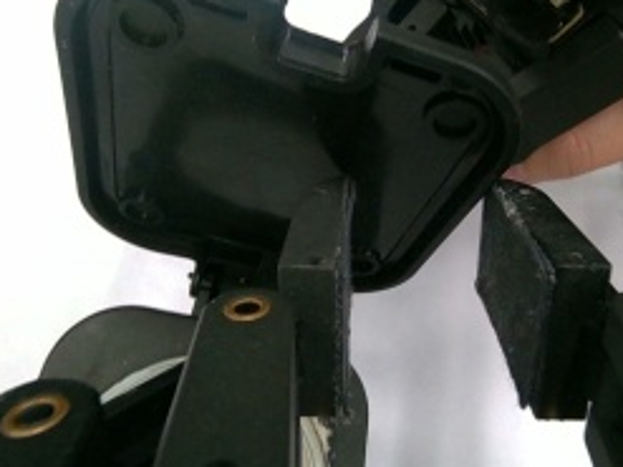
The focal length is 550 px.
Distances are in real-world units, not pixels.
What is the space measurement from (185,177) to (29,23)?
192 millimetres

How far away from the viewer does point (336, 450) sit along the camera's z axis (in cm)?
12.4

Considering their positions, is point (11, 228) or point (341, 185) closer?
point (341, 185)

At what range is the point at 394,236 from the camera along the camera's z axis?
0.380ft

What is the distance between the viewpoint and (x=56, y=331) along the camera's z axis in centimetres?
20.3

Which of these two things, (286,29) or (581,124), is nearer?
(286,29)

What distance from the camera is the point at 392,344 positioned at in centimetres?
23.0

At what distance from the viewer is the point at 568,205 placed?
28.4 cm

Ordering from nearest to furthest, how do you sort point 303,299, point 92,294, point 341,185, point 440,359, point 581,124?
1. point 303,299
2. point 341,185
3. point 581,124
4. point 92,294
5. point 440,359

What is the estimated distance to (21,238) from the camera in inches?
8.36

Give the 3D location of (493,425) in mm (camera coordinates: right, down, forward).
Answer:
(76, 80, 225)

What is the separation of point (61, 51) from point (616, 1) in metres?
0.116

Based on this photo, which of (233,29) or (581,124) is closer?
(233,29)

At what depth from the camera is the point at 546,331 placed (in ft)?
0.243

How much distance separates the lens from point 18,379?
19.4 cm

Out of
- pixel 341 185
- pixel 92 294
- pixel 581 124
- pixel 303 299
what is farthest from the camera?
pixel 92 294

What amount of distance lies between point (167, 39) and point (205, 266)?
0.177 ft

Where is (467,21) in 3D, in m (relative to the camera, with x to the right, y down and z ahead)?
(0.043, -0.059, 0.146)

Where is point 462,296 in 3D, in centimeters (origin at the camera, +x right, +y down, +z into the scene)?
(7.0, 2.9, 24.7)

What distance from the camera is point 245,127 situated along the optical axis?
96mm

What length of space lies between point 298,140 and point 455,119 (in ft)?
0.090

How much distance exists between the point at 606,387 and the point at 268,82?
67mm
